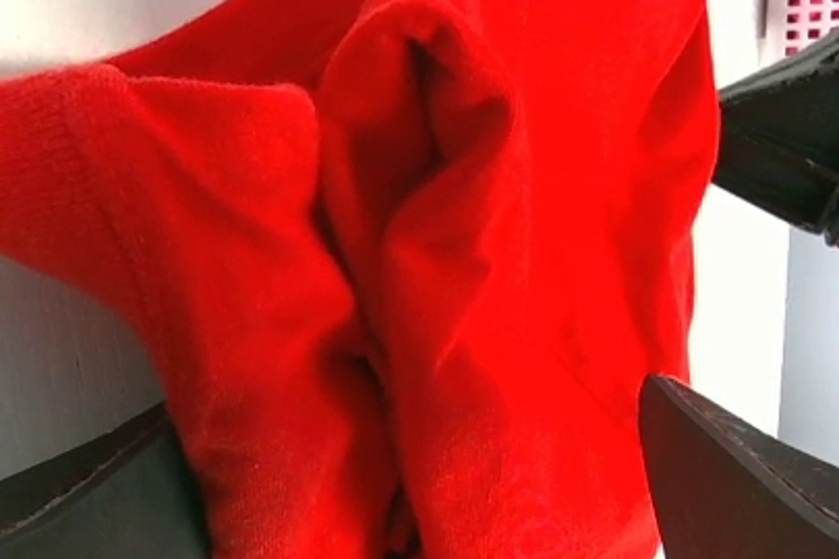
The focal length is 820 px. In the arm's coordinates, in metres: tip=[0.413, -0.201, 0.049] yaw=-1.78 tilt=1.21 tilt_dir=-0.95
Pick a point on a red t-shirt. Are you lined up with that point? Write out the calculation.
Red t-shirt: pixel (479, 268)
Spot straight below the gripper: (410, 386)
Gap right in the picture ≈ -0.004 m
Gap up in the picture ≈ 0.024 m
Picture right, in the arm's axes = (cos(yaw), sin(yaw)) = (cos(-1.78), sin(-1.78)) = (-0.208, -0.978)
Picture up, in the arm's axes = (-sin(yaw), cos(yaw)) = (0.978, -0.208)
Move = gap right * picture right + gap up * picture up = -0.004 * (-0.208, -0.978) + 0.024 * (0.978, -0.208) = (0.024, -0.001) m
New position = tip + move = (0.413, -0.201) + (0.024, -0.001) = (0.437, -0.202) m
Distance to move = sqrt(0.024^2 + (-0.001)^2) = 0.024 m
Lined up (within 0.02 m)? 0.024 >= 0.02, so no
